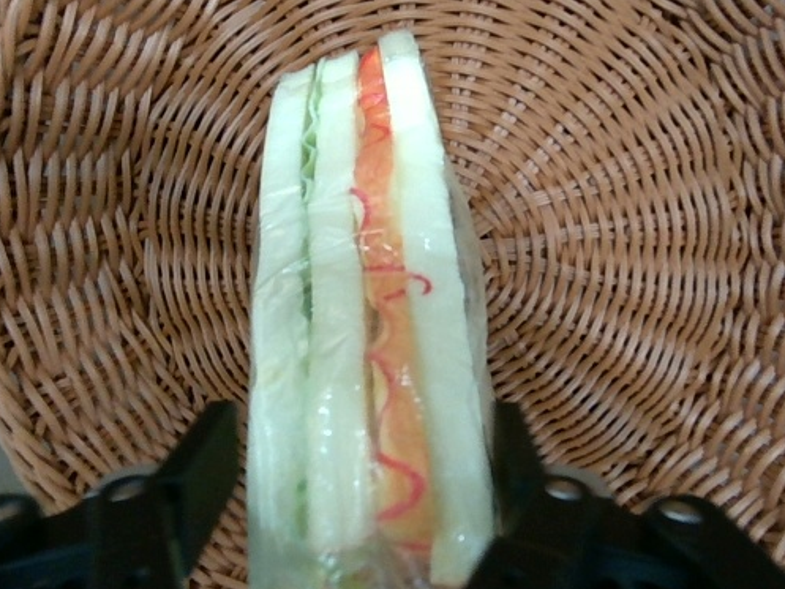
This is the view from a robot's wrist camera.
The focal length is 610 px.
how should the end effector move to reach the basket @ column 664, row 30, relative to itself
Options: 95 millimetres to the left / 110 millimetres down / 57 millimetres forward | 95 millimetres to the right / 110 millimetres up / 57 millimetres forward | 95 millimetres to the left / 110 millimetres up / 57 millimetres forward | 95 millimetres to the right / 110 millimetres down / 57 millimetres forward

95 millimetres to the right / 110 millimetres up / 57 millimetres forward

